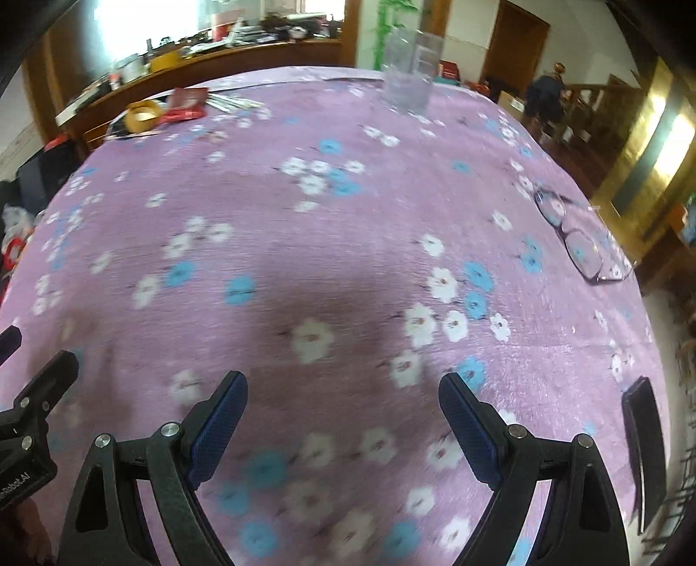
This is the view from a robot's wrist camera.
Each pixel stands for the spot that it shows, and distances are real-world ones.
need distance point (342, 136) to point (373, 456) Approx. 31.3cm
What depth would a depth sensor at the camera report for point (343, 205)? Approx. 20.9cm
How far from the camera would you say point (537, 263) is? Approx. 19.2cm
Between point (537, 263) and point (343, 205), how far is it? Approx. 18.0cm
Report the depth value at point (373, 456). Approx. 12.1cm
Depth reading at point (342, 136)? Approx. 27.3cm
How far would I have to move to get from point (378, 335) to point (561, 192) in a straight line? Approx. 35.4cm
When you look at this picture and think about how far things are from the camera, which would you say is nearer, point (378, 335) or point (561, 192)? Point (378, 335)
